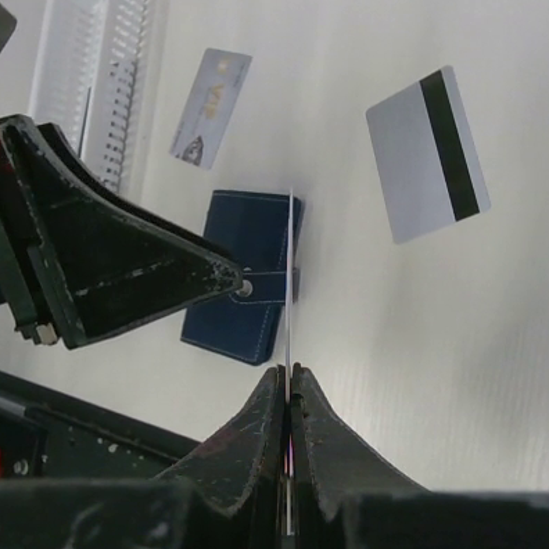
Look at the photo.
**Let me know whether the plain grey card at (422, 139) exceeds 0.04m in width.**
Yep.

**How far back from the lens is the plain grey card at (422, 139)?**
The plain grey card at (422, 139) lies at roughly 0.291m from the camera.

